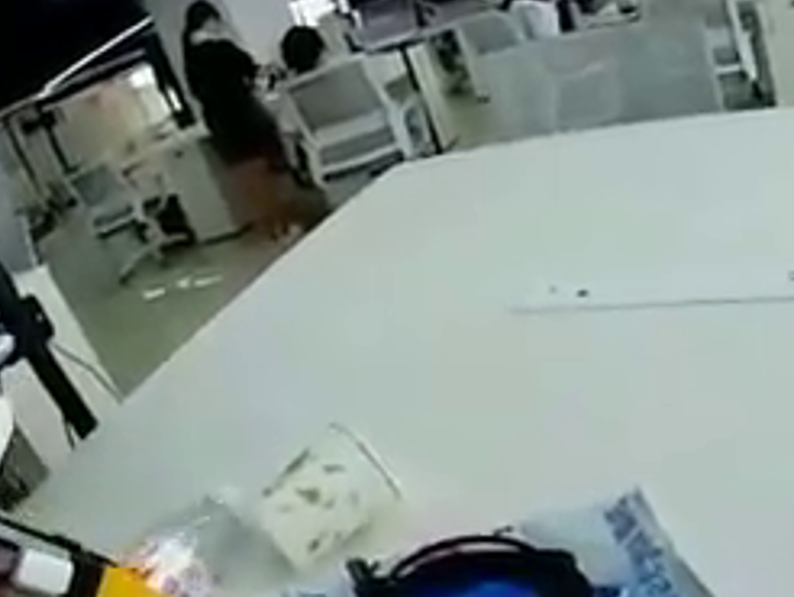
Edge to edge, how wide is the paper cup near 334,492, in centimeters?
roughly 8 centimeters

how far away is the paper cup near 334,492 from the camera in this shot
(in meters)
Estimated at 0.41 meters.

